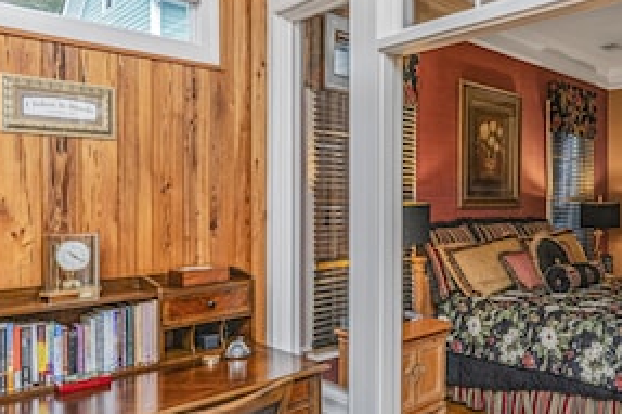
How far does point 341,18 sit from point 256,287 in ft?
4.68

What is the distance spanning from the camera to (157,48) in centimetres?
287

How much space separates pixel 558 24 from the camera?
4.66m

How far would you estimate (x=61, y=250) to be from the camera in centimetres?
250

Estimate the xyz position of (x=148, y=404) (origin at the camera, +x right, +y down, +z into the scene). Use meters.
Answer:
(-0.51, 0.66, 2.15)

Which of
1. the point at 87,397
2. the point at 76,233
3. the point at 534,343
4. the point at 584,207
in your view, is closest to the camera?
the point at 87,397

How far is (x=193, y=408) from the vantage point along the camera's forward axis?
2.11 meters

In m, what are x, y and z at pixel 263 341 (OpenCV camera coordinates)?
(-0.21, 0.69, 3.15)

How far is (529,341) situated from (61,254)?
8.12 feet

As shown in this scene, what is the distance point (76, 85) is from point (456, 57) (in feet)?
9.23

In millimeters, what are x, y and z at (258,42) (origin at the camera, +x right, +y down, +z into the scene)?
(-229, -836, 3113)

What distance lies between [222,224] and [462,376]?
188cm

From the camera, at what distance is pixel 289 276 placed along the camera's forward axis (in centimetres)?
303

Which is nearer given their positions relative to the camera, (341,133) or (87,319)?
(87,319)

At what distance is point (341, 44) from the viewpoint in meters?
3.09

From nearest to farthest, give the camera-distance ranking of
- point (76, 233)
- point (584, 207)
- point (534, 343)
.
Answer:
point (76, 233) < point (534, 343) < point (584, 207)

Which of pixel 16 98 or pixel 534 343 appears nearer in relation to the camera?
pixel 16 98

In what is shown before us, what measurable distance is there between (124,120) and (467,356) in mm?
2435

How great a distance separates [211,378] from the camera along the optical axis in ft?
7.91

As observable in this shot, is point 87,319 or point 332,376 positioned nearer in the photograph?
point 87,319

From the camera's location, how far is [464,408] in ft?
12.5

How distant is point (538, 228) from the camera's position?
4.86 metres

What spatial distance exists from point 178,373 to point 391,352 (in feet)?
2.76
